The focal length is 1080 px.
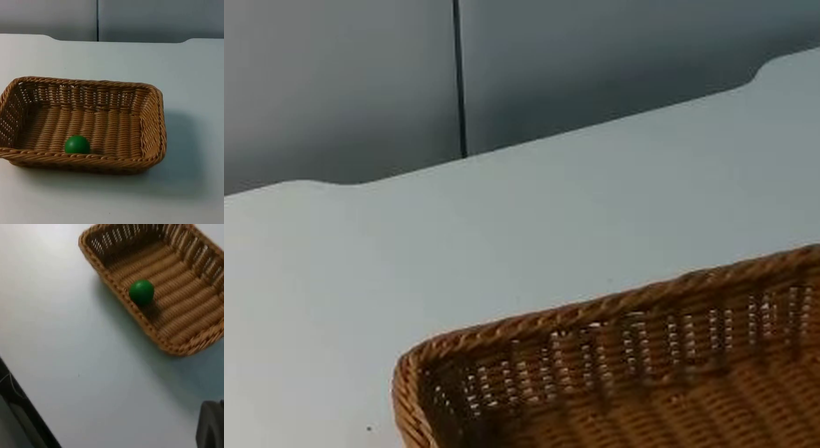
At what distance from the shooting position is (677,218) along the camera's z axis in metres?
0.77

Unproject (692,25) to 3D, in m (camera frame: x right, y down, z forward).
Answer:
(0.139, -0.163, 0.909)

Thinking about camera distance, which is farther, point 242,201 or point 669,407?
point 242,201

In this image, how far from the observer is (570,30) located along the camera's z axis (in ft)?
2.83

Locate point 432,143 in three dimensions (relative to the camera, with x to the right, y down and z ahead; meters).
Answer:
(-0.072, -0.065, 0.874)

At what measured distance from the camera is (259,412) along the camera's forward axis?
619 millimetres

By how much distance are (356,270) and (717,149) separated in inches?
11.70

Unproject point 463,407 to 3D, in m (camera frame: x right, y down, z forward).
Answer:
(-0.032, 0.100, 0.580)

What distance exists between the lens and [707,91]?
959 millimetres

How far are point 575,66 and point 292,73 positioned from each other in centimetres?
23.3

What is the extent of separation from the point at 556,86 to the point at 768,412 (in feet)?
1.24

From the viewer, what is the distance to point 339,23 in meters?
0.78

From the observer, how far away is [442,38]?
82.1 cm

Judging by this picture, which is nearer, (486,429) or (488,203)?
(486,429)

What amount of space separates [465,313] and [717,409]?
0.17 meters

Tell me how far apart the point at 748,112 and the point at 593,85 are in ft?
0.41

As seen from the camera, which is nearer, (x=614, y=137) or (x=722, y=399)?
(x=722, y=399)

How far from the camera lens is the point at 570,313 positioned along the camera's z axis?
58.3 centimetres

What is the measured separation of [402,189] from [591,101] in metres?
0.20

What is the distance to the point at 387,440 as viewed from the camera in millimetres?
598

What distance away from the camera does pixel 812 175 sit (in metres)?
0.81
